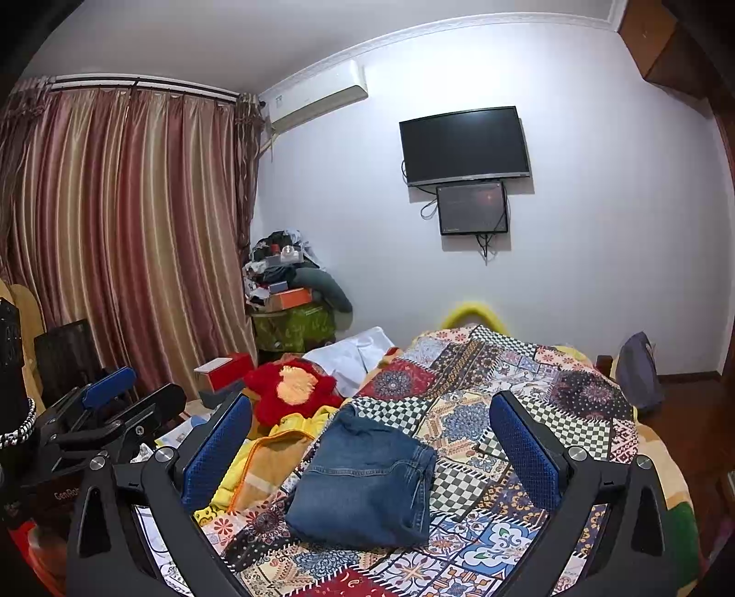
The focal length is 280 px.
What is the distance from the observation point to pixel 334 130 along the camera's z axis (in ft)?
5.844

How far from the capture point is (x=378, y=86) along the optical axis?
5.008 feet

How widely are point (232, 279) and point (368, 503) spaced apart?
1864 millimetres

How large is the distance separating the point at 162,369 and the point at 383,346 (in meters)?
1.361

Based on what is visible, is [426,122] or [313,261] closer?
[426,122]

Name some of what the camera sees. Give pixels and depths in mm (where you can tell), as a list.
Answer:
- red garment (289, 390): 803 mm
- dark backpack (638, 372)
- bedspread (528, 367): 771 mm

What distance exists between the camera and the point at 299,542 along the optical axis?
352 mm

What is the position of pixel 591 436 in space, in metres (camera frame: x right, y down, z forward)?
(0.472, 0.271, 0.418)

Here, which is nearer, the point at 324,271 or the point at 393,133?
the point at 393,133

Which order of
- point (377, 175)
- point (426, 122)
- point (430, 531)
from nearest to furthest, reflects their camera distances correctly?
point (430, 531) → point (426, 122) → point (377, 175)

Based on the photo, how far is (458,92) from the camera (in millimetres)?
1319

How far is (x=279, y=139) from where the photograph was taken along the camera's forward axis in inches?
79.64

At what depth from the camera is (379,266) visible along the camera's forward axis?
75.30 inches

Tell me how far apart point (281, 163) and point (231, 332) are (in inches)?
56.40

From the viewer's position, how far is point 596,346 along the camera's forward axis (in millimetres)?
1332

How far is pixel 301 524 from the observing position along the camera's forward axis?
338mm

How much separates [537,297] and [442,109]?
51.49 inches

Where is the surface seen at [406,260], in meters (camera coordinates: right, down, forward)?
(0.235, -0.317, 1.811)
